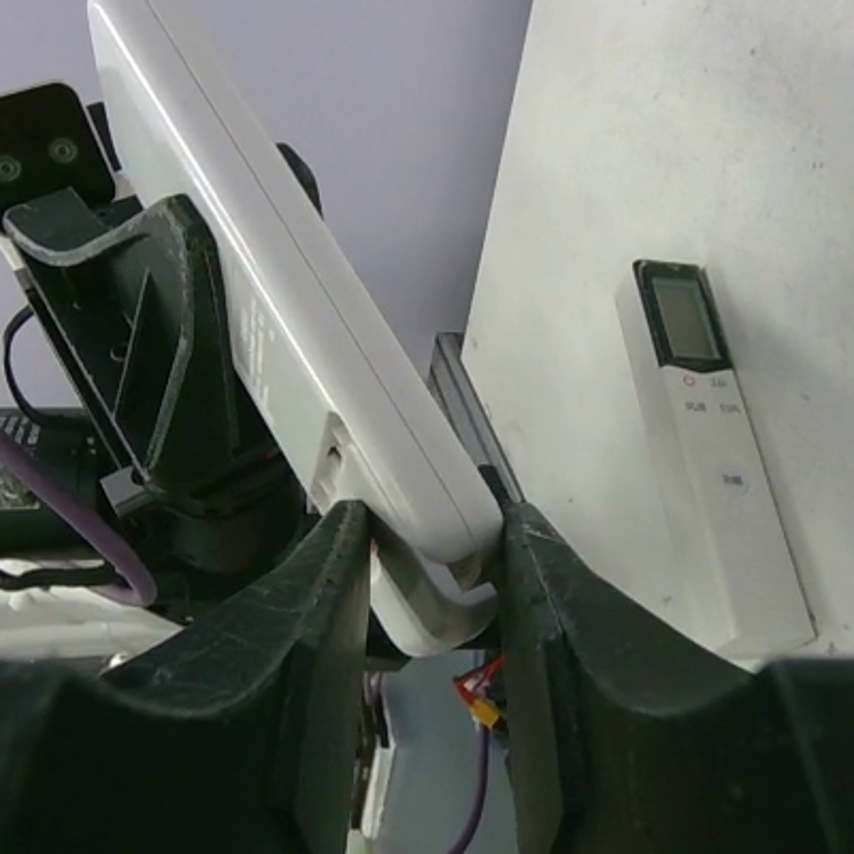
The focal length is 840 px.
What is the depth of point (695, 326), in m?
0.31
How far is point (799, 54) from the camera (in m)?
0.28
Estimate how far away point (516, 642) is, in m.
0.10
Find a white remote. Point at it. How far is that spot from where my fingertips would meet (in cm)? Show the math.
Where the fingertips would meet: at (434, 520), depth: about 14.9 cm
White remote: at (742, 599), depth: about 25.6 cm
Ahead = object depth - fingertip depth = 25.6 - 14.9 = 10.7 cm
Right of the fingertips: about 9.2 cm
Down from the fingertips: about 3.8 cm
Distance = sqrt(ahead^2 + right^2 + down^2) = sqrt(10.7^2 + 9.2^2 + 3.8^2) = 14.6 cm
